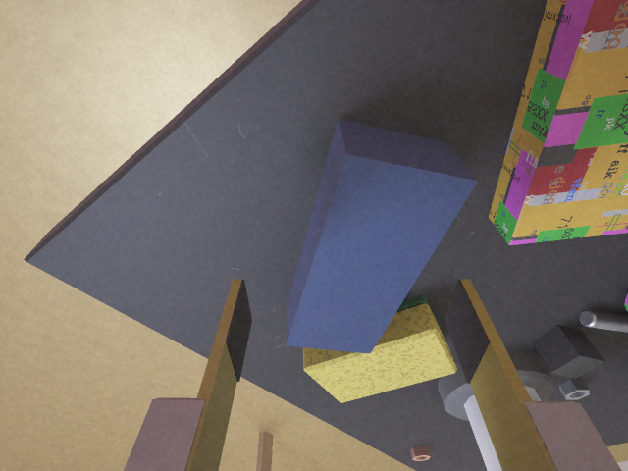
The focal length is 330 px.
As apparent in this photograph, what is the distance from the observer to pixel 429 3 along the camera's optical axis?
0.383 ft

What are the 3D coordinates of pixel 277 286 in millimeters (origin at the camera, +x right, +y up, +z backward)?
(-23, -32, -209)

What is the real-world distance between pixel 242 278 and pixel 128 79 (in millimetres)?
923

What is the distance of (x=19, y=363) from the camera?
5.706ft

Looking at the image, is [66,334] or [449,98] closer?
[449,98]

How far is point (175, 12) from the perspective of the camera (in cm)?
79.0

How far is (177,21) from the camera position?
0.801 meters

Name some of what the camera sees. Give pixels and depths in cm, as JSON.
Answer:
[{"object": "nut", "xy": [574, 389], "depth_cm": 29.7}, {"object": "block", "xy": [371, 234], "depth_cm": 14.0}, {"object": "sponge", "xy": [391, 359], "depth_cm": 21.5}]

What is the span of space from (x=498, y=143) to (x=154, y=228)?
17.5 cm

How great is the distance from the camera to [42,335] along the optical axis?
5.209 ft

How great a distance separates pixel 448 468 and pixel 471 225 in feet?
1.457

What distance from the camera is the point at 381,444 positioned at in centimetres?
39.3

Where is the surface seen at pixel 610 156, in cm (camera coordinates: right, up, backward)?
(11.6, 3.1, -13.0)

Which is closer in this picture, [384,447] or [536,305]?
[536,305]

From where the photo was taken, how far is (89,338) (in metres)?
1.616

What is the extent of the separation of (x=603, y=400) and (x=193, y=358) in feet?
5.820

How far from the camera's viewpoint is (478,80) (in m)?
0.134

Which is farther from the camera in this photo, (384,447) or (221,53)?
(221,53)
